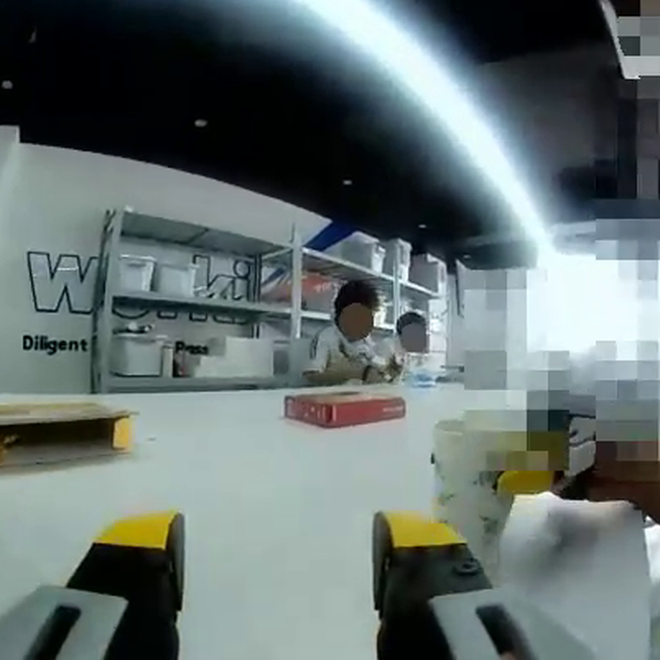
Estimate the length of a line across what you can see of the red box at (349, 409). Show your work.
True span ≈ 28.2 cm
Edges: (283, 409), (405, 409)
Apparent span = 405 - 283 = 122 px
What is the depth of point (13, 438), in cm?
34.0
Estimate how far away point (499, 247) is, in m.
4.330
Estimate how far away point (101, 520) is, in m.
0.226
